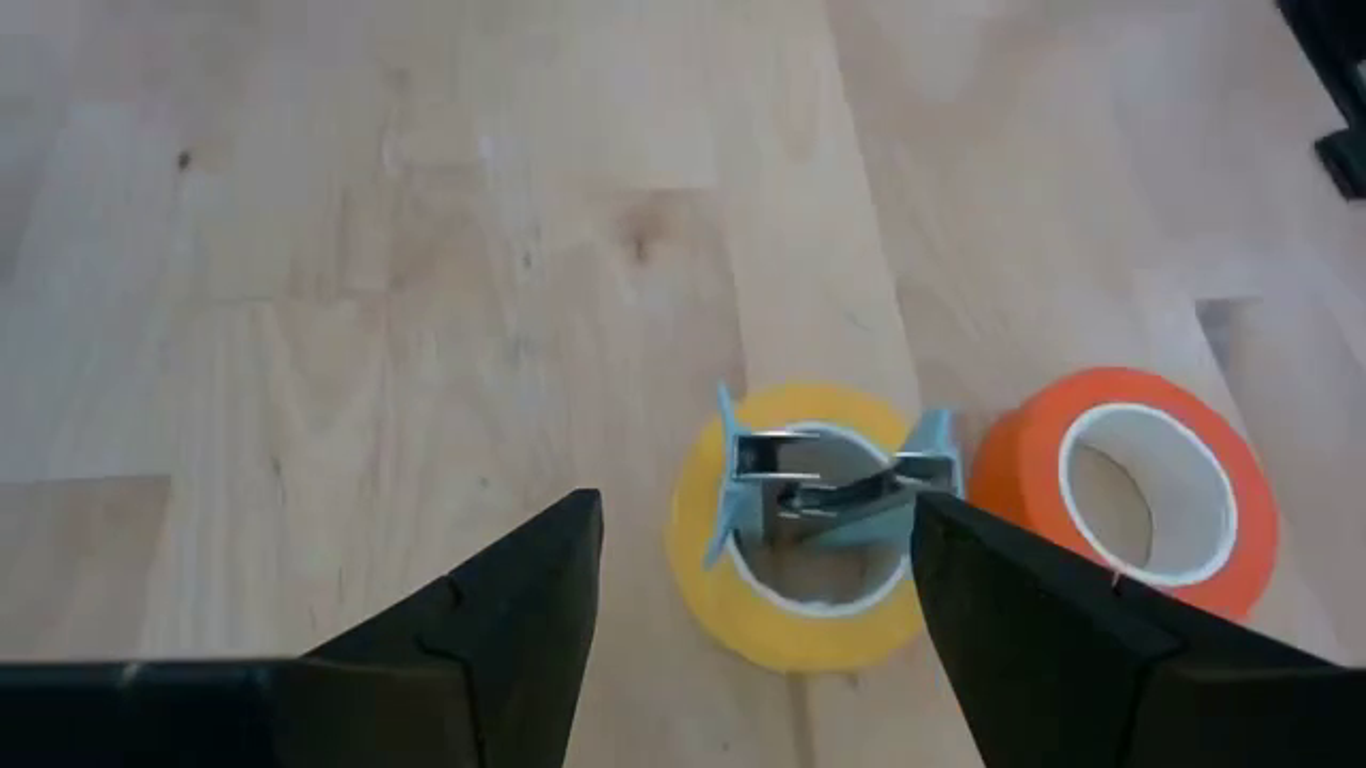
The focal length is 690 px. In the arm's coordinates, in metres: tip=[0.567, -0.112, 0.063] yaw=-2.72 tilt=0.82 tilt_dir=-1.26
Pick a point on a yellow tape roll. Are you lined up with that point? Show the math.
Yellow tape roll: at (792, 613)
Where the gripper would land if lowered straight down: (722, 558)
Error right in the picture ≈ 0.014 m
Error up in the picture ≈ -0.010 m
Picture right, in the arm's axes = (cos(yaw), sin(yaw)) = (cos(-2.72), sin(-2.72)) = (-0.912, -0.409)
Picture up, in the arm's axes = (-sin(yaw), cos(yaw)) = (0.409, -0.912)
Move = error right × picture right + error up × picture up = 0.014 × (-0.912, -0.409) + (-0.010) × (0.409, -0.912) = (-0.017, 0.003) m
Goal = tip + move = (0.567, -0.112) + (-0.017, 0.003) = (0.550, -0.109) m
Length of the move = √((-0.017)² + 0.003²) = 0.017 m
Lined up (within 0.02 m)? 0.017 < 0.02, so yes
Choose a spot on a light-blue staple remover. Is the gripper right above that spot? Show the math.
Light-blue staple remover: at (822, 474)
Where the gripper would land if lowered straight down: (722, 558)
Error right in the picture ≈ 0.022 m
Error up in the picture ≈ 0.017 m
Picture right, in the arm's axes = (cos(yaw), sin(yaw)) = (cos(-2.72), sin(-2.72)) = (-0.912, -0.409)
Picture up, in the arm's axes = (-sin(yaw), cos(yaw)) = (0.409, -0.912)
Move = error right × picture right + error up × picture up = 0.022 × (-0.912, -0.409) + 0.017 × (0.409, -0.912) = (-0.013, -0.025) m
Goal = tip + move = (0.567, -0.112) + (-0.013, -0.025) = (0.554, -0.137) m
Length of the move = √((-0.013)² + (-0.025)²) = 0.028 m
Lined up (within 0.02 m)? 0.028 ≥ 0.02, so no
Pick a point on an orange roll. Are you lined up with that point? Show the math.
Orange roll: at (1110, 496)
Where the gripper would land if lowered straight down: (722, 558)
Error right in the picture ≈ 0.107 m
Error up in the picture ≈ 0.024 m
Picture right, in the arm's axes = (cos(yaw), sin(yaw)) = (cos(-2.72), sin(-2.72)) = (-0.912, -0.409)
Picture up, in the arm's axes = (-sin(yaw), cos(yaw)) = (0.409, -0.912)
Move = error right × picture right + error up × picture up = 0.107 × (-0.912, -0.409) + 0.024 × (0.409, -0.912) = (-0.088, -0.066) m
Goal = tip + move = (0.567, -0.112) + (-0.088, -0.066) = (0.479, -0.178) m
Length of the move = √((-0.088)² + (-0.066)²) = 0.110 m
Lined up (within 0.02 m)? 0.110 ≥ 0.02, so no
